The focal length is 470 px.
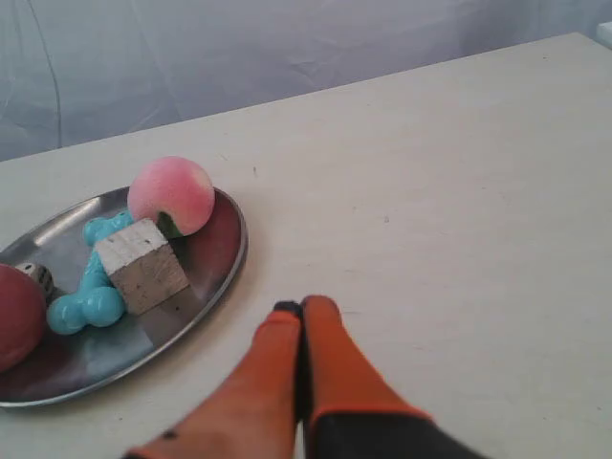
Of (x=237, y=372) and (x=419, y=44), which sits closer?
(x=237, y=372)

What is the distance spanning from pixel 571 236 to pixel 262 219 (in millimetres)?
260

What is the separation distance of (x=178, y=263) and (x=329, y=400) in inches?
13.00

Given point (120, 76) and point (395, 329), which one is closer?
point (395, 329)

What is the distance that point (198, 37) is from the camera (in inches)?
29.47

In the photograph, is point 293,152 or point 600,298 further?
point 293,152

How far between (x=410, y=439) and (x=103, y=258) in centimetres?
35.3

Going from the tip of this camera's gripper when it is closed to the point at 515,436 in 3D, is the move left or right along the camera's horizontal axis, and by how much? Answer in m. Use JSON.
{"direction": "right", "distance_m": 0.111}

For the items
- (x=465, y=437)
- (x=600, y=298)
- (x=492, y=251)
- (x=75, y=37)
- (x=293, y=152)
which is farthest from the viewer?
(x=75, y=37)

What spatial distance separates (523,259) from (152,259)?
27.8cm

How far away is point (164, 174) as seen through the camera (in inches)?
16.43

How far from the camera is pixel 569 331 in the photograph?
29.1 cm

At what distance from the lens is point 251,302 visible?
369 mm

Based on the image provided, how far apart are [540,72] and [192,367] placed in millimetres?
512

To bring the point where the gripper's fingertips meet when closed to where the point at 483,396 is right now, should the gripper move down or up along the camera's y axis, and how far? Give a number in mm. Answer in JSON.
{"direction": "down", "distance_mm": 74}

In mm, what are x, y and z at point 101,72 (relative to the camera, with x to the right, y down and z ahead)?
(-334, -227, 782)

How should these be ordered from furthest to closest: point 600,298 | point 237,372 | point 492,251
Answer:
point 492,251 > point 600,298 > point 237,372

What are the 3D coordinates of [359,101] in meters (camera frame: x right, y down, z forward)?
(0.071, -0.142, 0.617)

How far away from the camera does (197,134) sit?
2.126 feet

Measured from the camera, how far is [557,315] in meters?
0.302

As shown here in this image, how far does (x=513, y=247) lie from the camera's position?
356 mm

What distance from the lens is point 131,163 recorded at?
621 millimetres

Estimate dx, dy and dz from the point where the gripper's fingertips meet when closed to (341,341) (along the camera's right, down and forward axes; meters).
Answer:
(0.008, -0.006, -0.026)

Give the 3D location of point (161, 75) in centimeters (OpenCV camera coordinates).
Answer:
(-23.8, -22.4, 78.6)

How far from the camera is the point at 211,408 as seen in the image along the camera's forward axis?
71 mm

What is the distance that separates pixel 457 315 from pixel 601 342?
8.2 centimetres

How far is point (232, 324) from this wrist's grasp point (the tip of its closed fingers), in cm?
24.8
